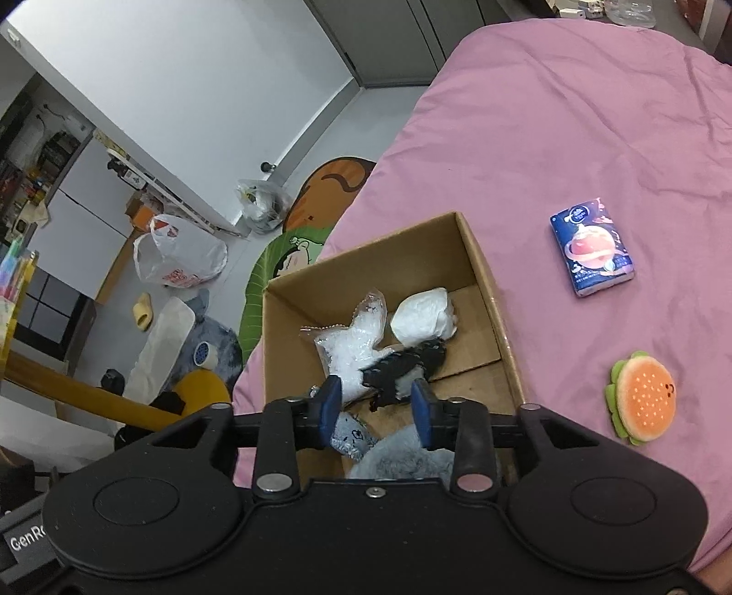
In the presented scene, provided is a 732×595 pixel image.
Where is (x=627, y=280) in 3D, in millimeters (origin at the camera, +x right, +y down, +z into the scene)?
(191, -17, 209)

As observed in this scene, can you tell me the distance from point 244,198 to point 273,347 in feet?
3.12

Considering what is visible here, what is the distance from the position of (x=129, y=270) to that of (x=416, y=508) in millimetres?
2236

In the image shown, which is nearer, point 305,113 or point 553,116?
point 553,116

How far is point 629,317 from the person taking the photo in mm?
200

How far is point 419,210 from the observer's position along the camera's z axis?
0.33 meters

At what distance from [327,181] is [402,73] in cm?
60.6

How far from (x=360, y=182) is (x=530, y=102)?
798 millimetres

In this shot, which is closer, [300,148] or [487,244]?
[487,244]

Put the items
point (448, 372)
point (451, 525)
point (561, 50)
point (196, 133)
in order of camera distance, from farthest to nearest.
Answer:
point (196, 133)
point (561, 50)
point (448, 372)
point (451, 525)

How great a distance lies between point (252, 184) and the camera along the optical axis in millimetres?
1018

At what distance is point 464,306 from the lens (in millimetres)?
259

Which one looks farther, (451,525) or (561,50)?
(561,50)

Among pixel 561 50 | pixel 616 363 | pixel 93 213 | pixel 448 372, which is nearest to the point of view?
pixel 616 363

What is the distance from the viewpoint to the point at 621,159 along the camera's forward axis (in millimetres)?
239

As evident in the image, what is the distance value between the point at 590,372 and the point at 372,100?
4.724 feet

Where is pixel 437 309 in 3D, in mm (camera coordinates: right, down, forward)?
(43, 4, 237)

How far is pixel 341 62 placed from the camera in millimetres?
1243

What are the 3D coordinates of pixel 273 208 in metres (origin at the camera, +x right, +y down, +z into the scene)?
(-0.342, -0.315, 1.077)

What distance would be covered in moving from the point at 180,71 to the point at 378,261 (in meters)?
1.09

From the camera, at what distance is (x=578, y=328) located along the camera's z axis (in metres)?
0.22

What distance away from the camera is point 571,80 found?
0.984 ft

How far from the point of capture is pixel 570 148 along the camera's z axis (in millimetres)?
276
